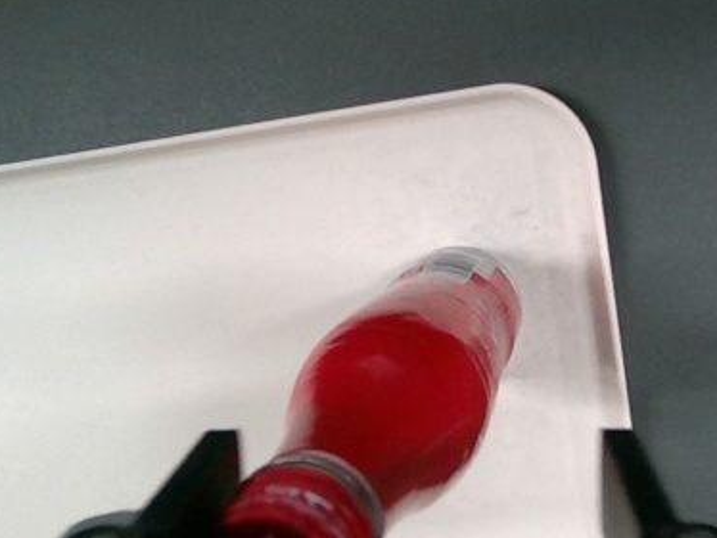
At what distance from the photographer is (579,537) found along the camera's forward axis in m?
0.305

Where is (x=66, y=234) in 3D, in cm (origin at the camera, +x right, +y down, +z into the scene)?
(-12.6, -1.6, 34.1)

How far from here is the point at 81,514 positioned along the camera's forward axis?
0.362 metres

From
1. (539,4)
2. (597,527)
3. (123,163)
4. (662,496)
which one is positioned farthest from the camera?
(123,163)

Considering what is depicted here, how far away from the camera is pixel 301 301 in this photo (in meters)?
0.318

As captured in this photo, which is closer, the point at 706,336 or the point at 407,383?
the point at 407,383

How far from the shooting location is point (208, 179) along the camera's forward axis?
1.049 feet

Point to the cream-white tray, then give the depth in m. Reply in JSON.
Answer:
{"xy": [66, 295], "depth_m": 0.345}

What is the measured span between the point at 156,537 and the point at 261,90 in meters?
0.223

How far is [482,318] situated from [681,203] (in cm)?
11.1

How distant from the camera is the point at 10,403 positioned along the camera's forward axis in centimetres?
36.2

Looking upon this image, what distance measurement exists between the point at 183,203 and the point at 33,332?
9.3 centimetres

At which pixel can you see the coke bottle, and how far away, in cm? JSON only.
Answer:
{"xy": [399, 393], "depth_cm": 16.3}

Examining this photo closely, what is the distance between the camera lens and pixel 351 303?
0.313 metres

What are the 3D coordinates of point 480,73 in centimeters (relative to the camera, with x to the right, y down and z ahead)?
(4.8, -7.7, 28.4)

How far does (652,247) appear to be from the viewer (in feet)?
0.914

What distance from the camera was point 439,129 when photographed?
0.291 meters

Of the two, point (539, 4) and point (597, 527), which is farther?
point (597, 527)

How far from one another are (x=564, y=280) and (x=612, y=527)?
0.172m
